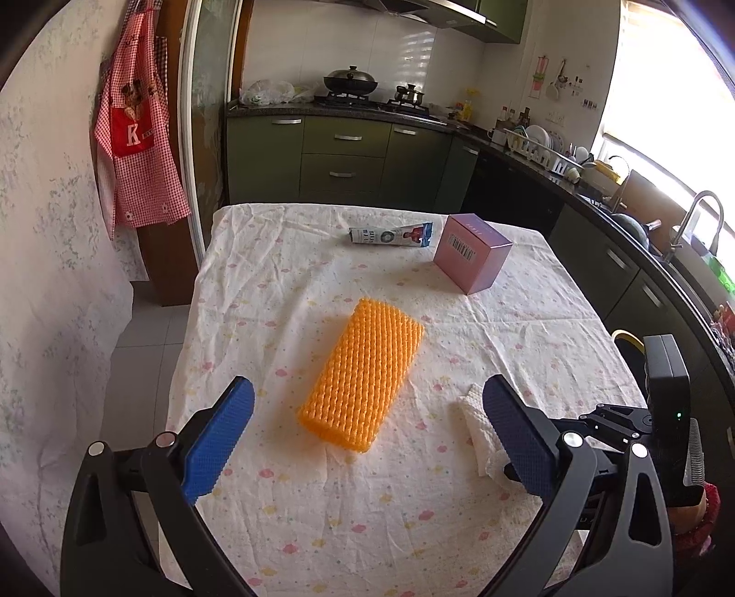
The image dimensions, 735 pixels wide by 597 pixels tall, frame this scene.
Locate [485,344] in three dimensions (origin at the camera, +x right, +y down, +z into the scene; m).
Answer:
(0.134, 0.046, 0.293)

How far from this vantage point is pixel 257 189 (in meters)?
1.377

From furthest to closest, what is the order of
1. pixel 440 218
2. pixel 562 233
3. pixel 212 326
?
pixel 562 233 → pixel 440 218 → pixel 212 326

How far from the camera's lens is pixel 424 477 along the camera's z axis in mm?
184

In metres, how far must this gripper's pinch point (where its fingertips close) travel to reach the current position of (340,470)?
0.102

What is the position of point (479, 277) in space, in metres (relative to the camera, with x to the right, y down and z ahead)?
(0.144, -0.033, 0.334)

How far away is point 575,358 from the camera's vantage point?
11.72 inches

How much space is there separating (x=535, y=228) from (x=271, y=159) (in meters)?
1.310

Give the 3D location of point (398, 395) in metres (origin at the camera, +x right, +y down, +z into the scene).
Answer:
(0.029, 0.080, 0.236)

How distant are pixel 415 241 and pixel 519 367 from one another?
23.0 centimetres

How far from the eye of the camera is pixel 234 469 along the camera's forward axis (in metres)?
0.164

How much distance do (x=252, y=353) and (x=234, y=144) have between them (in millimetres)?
1372

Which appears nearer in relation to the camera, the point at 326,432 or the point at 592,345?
the point at 326,432

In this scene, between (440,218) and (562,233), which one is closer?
(440,218)

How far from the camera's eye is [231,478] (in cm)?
15.8

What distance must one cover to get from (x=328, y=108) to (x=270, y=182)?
502mm

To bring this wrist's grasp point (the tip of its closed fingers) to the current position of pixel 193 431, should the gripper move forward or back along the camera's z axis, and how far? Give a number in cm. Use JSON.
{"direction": "back", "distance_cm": 6.2}

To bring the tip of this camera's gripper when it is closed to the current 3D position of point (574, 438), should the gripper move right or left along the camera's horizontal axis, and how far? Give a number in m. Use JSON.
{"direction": "right", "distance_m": 0.064}

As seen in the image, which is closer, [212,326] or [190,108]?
[212,326]

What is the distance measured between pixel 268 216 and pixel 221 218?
73 millimetres

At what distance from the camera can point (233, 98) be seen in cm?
114.0

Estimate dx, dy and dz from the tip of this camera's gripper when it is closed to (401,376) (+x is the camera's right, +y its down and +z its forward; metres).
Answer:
(0.030, 0.025, 0.095)

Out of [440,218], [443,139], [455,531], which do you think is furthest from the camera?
[443,139]

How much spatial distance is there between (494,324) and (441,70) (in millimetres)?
2142

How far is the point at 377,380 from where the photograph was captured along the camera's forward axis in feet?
0.700

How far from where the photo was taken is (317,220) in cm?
39.2

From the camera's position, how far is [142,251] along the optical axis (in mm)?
851
